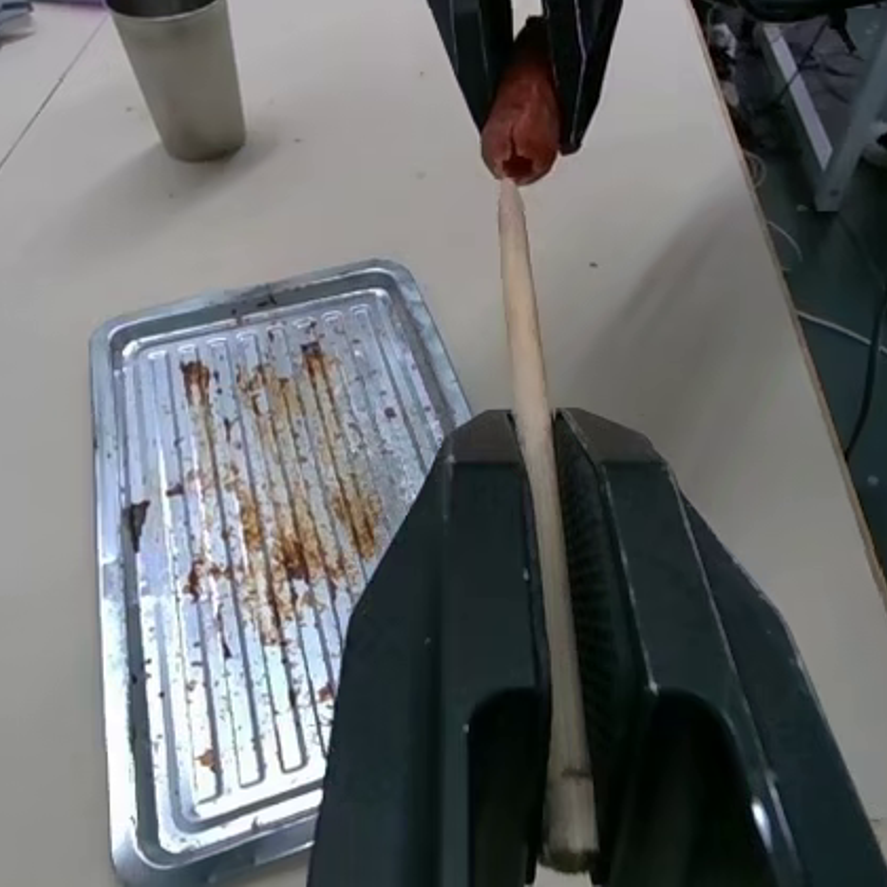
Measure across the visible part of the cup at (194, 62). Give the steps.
Real size ≈ 4.8 cm
Endpoints: (134, 70), (232, 58)
Apparent size = √((232 − 134)² + (70 − 58)²) = 99 px
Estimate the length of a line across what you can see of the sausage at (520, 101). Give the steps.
Real size ≈ 1.2 cm
Endpoints: (495, 101), (556, 101)
Apparent size = 556 − 495 = 61 px
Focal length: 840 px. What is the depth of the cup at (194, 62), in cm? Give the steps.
Distance from the camera = focal length × real size / apparent size = 840 × 4.8 / 99 = 40.7 cm
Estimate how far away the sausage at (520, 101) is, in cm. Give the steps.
Distance from the camera = focal length × real size / apparent size = 840 × 1.2 / 61 = 16.5 cm
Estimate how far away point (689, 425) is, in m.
0.324
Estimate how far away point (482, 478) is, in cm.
7.6
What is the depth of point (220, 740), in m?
0.239
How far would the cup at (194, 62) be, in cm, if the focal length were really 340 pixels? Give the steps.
Distance from the camera = focal length × real size / apparent size = 340 × 4.8 / 99 = 16.5 cm
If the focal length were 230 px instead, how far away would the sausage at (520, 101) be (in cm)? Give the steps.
Distance from the camera = focal length × real size / apparent size = 230 × 1.2 / 61 = 4.5 cm
